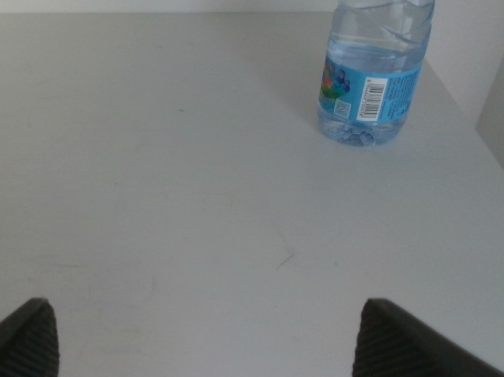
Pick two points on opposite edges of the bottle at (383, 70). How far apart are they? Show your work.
Real size: about 6.1 cm
Edge pixels: (326, 61), (418, 76)
Size in the image = sqrt((418 - 326)^2 + (76 - 61)^2) = 93 px
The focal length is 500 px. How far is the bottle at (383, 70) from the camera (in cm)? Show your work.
Distance = focal length * real size / size in the image = 500 * 6.1 / 93 = 32.8 cm
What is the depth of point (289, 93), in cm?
44.2
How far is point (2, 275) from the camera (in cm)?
28.7
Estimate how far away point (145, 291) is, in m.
0.277
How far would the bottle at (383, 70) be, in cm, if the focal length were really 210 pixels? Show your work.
Distance = focal length * real size / size in the image = 210 * 6.1 / 93 = 13.8 cm
